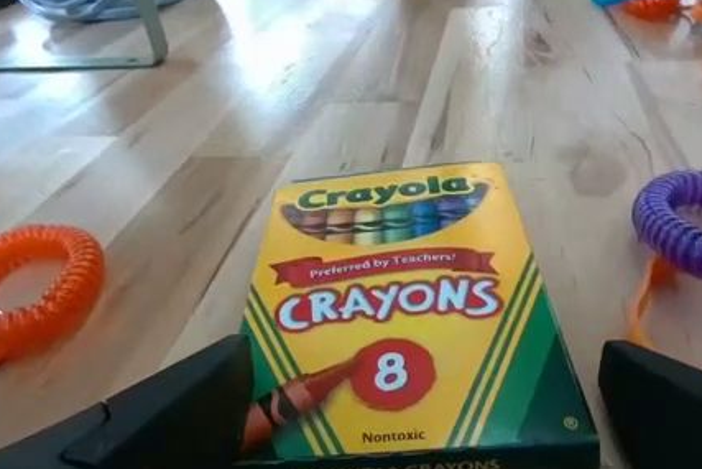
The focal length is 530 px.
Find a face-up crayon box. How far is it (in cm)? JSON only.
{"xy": [418, 390], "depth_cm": 10.4}
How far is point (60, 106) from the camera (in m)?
0.274
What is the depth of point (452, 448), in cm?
9.4
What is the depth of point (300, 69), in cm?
27.7
